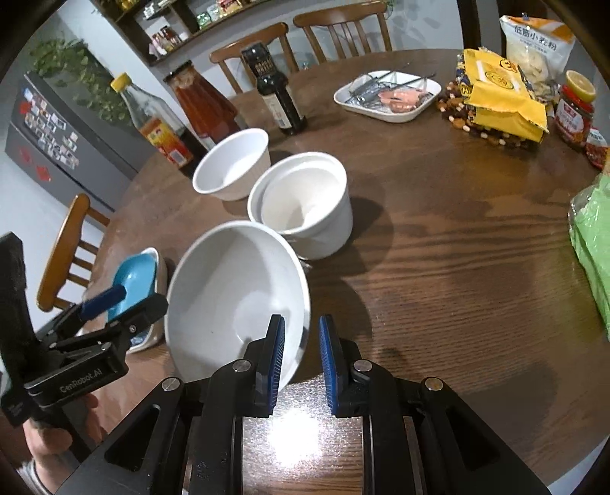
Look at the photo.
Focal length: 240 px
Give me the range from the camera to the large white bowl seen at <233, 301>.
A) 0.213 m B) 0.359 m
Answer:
A
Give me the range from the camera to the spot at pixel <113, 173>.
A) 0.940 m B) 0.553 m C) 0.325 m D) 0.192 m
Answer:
A
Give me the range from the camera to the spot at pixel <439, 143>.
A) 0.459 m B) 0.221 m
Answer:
B
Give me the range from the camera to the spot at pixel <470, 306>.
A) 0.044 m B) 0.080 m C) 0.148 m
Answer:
C
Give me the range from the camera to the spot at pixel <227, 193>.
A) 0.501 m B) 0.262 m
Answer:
B
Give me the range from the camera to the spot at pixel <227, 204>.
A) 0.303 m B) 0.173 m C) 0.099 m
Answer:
A
